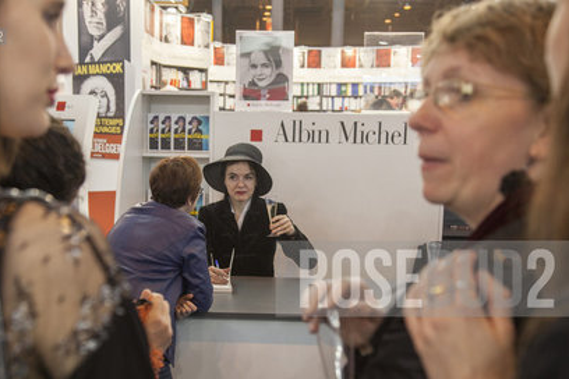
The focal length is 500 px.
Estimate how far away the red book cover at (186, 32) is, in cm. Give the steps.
Edge pixels: (187, 15), (187, 45)
True size ≈ 36.7 cm
Size in pixels = 45 − 15 = 30 px
Distance from the camera = focal length × true size / size in pixels = 500 × 36.7 / 30 = 611.7 cm
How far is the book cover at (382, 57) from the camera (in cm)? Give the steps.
Edge pixels: (383, 48), (383, 67)
True size ≈ 31.0 cm
Size in pixels = 67 − 48 = 19 px
Distance from the camera = focal length × true size / size in pixels = 500 × 31.0 / 19 = 815.8 cm
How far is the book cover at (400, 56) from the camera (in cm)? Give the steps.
Edge pixels: (400, 46), (400, 68)
True size ≈ 33.1 cm
Size in pixels = 68 − 46 = 22 px
Distance from the camera = focal length × true size / size in pixels = 500 × 33.1 / 22 = 752.3 cm
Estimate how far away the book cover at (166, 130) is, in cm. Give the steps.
Edge pixels: (165, 115), (165, 150)
True size ≈ 27.8 cm
Size in pixels = 150 − 115 = 35 px
Distance from the camera = focal length × true size / size in pixels = 500 × 27.8 / 35 = 397.1 cm
